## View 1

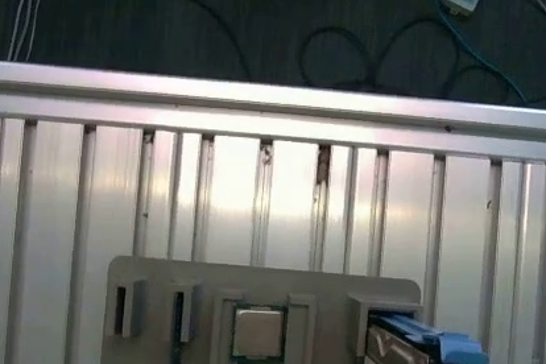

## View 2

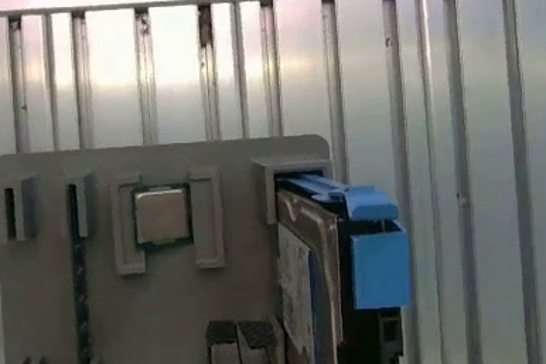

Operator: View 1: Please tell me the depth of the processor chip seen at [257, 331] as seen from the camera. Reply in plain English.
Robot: The camera sees the processor chip seen at [257, 331] at a depth of 33.6 cm.
